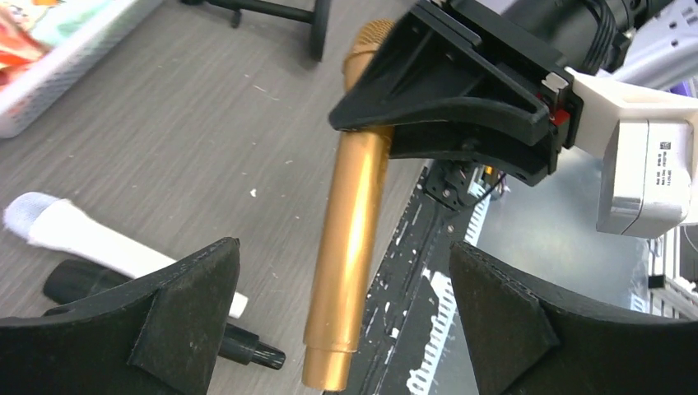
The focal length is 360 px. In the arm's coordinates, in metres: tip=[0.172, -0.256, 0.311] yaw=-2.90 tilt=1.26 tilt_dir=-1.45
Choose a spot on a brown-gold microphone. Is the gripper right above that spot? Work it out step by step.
Brown-gold microphone: at (342, 267)
Spot straight below the gripper: (255, 302)
Error right in the picture ≈ 0.018 m
Error up in the picture ≈ -0.001 m
Picture right, in the arm's axes = (cos(yaw), sin(yaw)) = (cos(-2.90), sin(-2.90)) = (-0.971, -0.239)
Picture up, in the arm's axes = (-sin(yaw), cos(yaw)) = (0.239, -0.971)
Move = error right · picture right + error up · picture up = 0.018 · (-0.971, -0.239) + (-0.001) · (0.239, -0.971) = (-0.018, -0.003) m
Goal = tip + move = (0.172, -0.256) + (-0.018, -0.003) = (0.154, -0.259) m
Length of the move = √((-0.018)² + (-0.003)²) = 0.018 m
Lined up (within 0.02 m)? 0.018 < 0.02, so yes
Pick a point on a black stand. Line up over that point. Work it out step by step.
Black stand: at (314, 16)
Spot straight below the gripper: (255, 302)
Error right in the picture ≈ 0.031 m
Error up in the picture ≈ 0.354 m
Picture right, in the arm's axes = (cos(yaw), sin(yaw)) = (cos(-2.90), sin(-2.90)) = (-0.971, -0.239)
Picture up, in the arm's axes = (-sin(yaw), cos(yaw)) = (0.239, -0.971)
Move = error right · picture right + error up · picture up = 0.031 · (-0.971, -0.239) + 0.354 · (0.239, -0.971) = (0.055, -0.351) m
Goal = tip + move = (0.172, -0.256) + (0.055, -0.351) = (0.227, -0.607) m
Length of the move = √(0.055² + (-0.351)²) = 0.355 m
Already lined up (within 0.02 m)? 0.355 ≥ 0.02, so no
